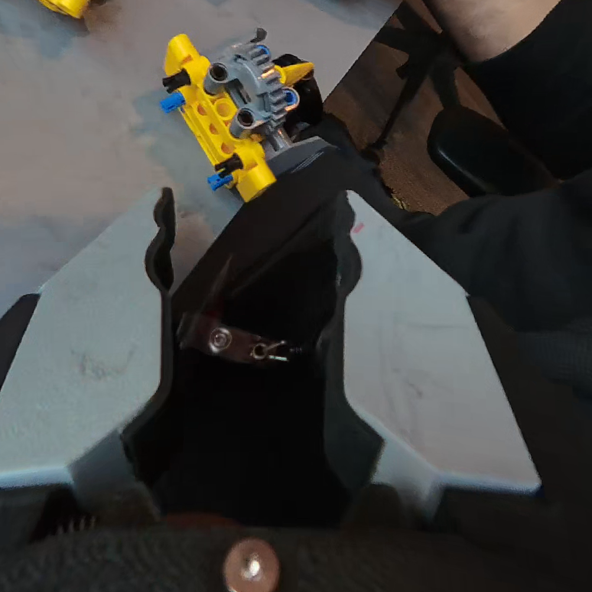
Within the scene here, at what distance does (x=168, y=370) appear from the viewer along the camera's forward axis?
7.8 centimetres

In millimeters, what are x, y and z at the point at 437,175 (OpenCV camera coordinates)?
(441, -395, 1517)

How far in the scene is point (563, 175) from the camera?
36.9 centimetres

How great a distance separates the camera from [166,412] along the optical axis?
0.073 metres

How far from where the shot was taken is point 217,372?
0.152 metres

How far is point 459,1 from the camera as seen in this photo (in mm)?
259

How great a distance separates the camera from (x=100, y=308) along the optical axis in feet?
0.285

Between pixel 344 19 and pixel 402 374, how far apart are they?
0.243m

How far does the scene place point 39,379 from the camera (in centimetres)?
7.4

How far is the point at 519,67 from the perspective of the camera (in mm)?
290

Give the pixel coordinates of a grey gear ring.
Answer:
(267, 88)

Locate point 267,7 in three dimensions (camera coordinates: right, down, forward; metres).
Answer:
(-0.014, -0.143, 0.218)
